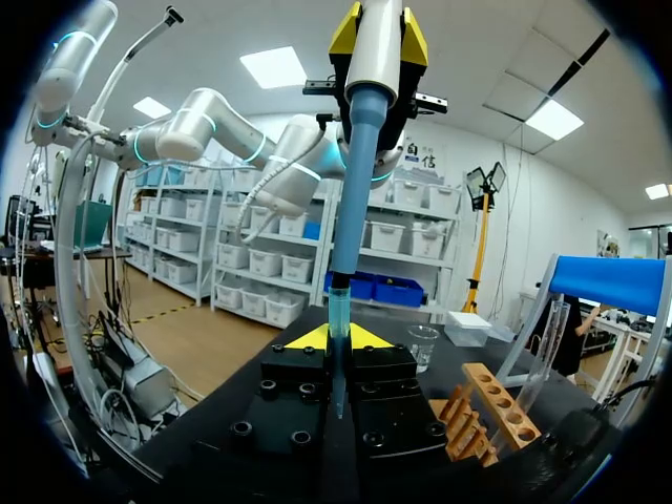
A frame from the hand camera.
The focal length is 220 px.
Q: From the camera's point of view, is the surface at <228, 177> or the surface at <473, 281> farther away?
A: The surface at <228, 177>.
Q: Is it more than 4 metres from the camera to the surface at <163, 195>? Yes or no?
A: No.
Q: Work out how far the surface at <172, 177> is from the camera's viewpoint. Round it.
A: 2.6 metres.
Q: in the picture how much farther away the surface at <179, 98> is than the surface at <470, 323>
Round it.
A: 1.5 metres.
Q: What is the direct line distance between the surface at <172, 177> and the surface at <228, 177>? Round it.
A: 1.4 metres.
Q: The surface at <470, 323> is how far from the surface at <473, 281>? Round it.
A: 1.3 metres.
